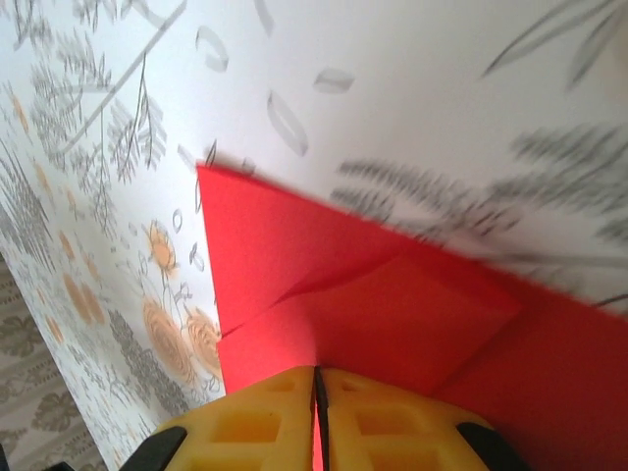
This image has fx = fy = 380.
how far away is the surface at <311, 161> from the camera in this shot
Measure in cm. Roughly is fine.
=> Approximately 7 cm
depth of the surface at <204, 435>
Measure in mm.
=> Approximately 60 mm
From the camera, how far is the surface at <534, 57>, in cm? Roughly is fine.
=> Approximately 4 cm
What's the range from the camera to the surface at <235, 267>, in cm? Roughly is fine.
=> Approximately 10 cm
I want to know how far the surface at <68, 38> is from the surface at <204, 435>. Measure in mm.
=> Approximately 132 mm
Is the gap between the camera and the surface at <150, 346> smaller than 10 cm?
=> No
